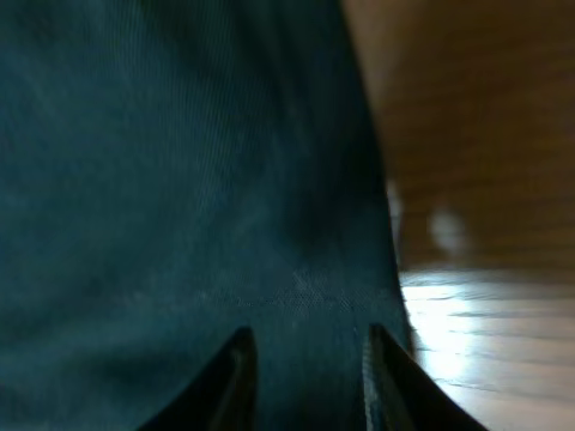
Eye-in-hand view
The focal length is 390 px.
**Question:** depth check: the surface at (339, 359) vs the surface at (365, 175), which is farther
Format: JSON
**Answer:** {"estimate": "surface at (339, 359)"}

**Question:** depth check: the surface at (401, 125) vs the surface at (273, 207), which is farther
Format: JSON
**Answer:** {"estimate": "surface at (273, 207)"}

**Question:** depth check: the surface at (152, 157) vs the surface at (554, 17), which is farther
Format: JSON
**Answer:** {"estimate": "surface at (152, 157)"}

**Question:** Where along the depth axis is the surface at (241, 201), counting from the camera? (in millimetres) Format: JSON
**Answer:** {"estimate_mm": 113}

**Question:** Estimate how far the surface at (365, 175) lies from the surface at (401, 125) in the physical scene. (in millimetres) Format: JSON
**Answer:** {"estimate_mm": 15}

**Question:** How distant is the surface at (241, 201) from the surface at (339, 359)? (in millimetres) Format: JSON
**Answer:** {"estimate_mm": 59}

